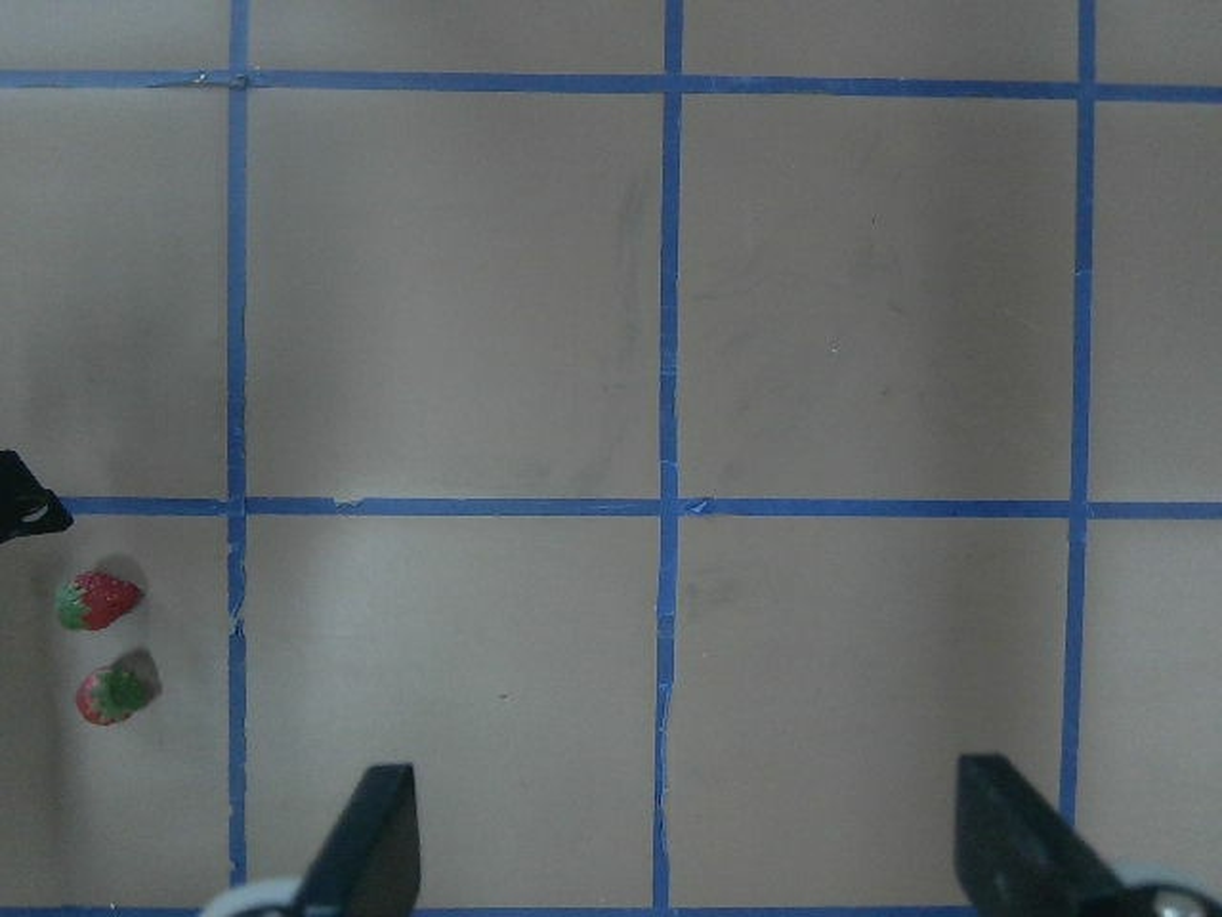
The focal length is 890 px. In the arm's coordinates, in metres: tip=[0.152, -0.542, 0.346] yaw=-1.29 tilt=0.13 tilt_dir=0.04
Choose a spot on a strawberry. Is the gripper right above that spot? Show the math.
Strawberry: at (96, 600)
Going straight down, the gripper lands at: (624, 578)
Error right in the image ≈ -0.286 m
Error up in the image ≈ -0.002 m
Image right, in the arm's axes = (cos(yaw), sin(yaw)) = (cos(-1.29), sin(-1.29)) = (0.277, -0.961)
Image up, in the arm's axes = (-sin(yaw), cos(yaw)) = (0.961, 0.277)
Move = error right × image right + error up × image up = -0.286 × (0.277, -0.961) + (-0.002) × (0.961, 0.277) = (-0.081, 0.274) m
Target = tip + move = (0.152, -0.542) + (-0.081, 0.274) = (0.071, -0.268) m
Length of the move = √((-0.081)² + 0.274²) = 0.286 m
Lined up (within 0.02 m)? 0.286 ≥ 0.02, so no
